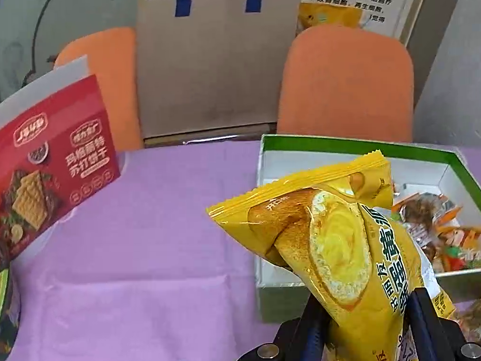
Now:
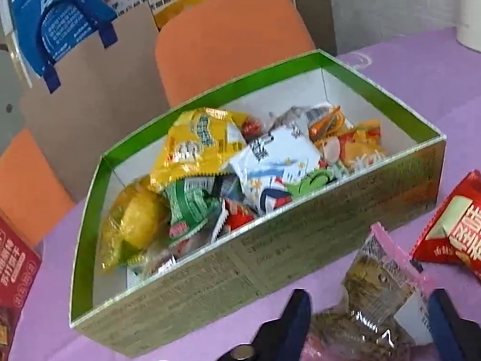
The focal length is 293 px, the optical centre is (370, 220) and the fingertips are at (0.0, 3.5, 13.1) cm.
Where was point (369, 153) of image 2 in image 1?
[475, 249]
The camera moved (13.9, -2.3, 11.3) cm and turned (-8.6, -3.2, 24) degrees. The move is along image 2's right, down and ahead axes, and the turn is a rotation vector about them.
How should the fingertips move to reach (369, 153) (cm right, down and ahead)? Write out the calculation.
Match in image 1: (475, 249)
Lens distortion: small
With the camera's turn undone = (475, 249) rotated by (8.6, 3.2, -24) degrees = (488, 156)
Parallax in x = 488 - 369 = 119 px
Pixels from centre = 488 - 370 = 118 px
Depth = (focal length * move right - pixels from centre * move ahead) / parallax = (293 * 13.9 - 118 * 11.3) / 119 = (4072.7 - 1333.4) / 119 = 2739.3 / 119 = 23.0 cm
Right of the camera = (x - centre x) * depth / focal length = (369 - 370) * 23.0 / 293 = -0.1 cm
Down from the camera = (y - centre y) * depth / focal length = (153 - 220) * 23.0 / 293 = -5.3 cm
Offset = (right, down, depth) - fingertips = (-0.1, -5.3, 23.0) - (0.0, 3.5, 13.1) = (-0.1, -8.8, 9.9) cm
Between the fingers? no
